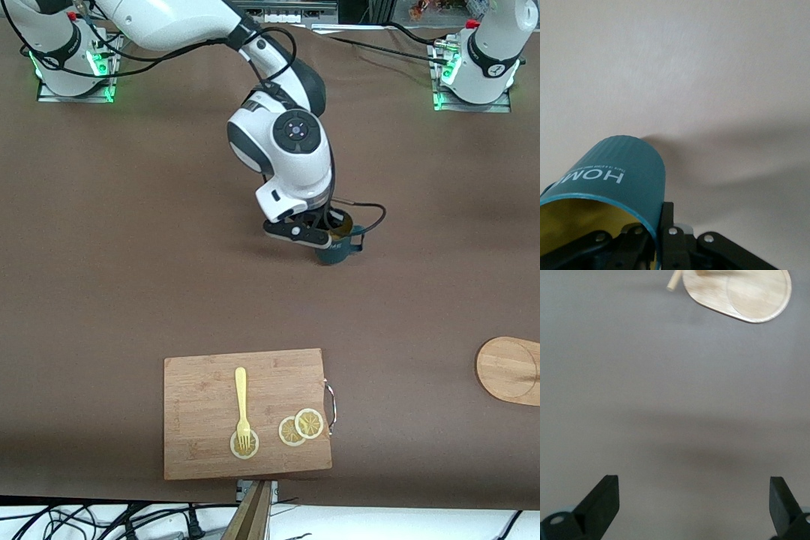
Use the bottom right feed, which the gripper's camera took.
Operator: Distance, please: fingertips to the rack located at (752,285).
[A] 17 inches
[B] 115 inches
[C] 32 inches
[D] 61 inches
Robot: A
